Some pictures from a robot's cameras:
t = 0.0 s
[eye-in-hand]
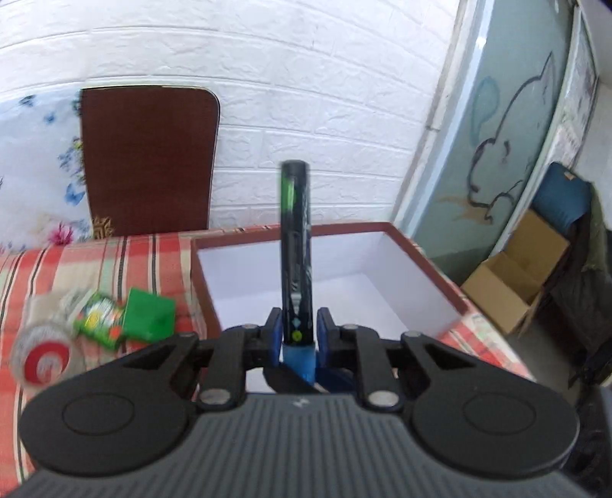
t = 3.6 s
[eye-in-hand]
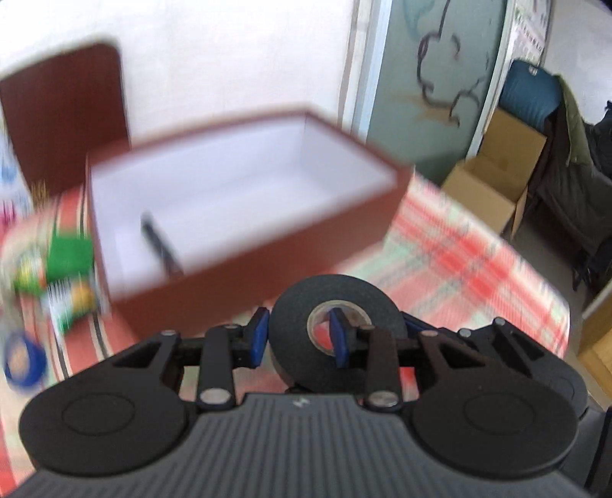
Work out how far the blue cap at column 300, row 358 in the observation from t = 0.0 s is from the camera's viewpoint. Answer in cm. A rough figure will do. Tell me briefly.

It's about 13 cm away.

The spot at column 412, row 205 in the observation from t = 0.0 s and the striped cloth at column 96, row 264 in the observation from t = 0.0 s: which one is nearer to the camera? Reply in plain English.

The striped cloth at column 96, row 264 in the observation from t = 0.0 s, by the look of it.

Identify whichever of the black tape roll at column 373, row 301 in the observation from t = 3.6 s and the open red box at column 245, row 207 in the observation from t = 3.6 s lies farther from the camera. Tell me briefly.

The open red box is more distant.

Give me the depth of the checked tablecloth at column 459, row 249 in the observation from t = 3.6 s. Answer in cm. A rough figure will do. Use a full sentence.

The camera is 33 cm from the checked tablecloth at column 459, row 249 in the observation from t = 3.6 s.

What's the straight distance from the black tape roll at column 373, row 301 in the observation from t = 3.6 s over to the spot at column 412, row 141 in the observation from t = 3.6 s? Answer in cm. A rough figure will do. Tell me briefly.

My estimate is 89 cm.

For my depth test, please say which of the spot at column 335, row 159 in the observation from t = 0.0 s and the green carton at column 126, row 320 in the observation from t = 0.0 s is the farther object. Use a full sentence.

The farther one is the spot at column 335, row 159 in the observation from t = 0.0 s.

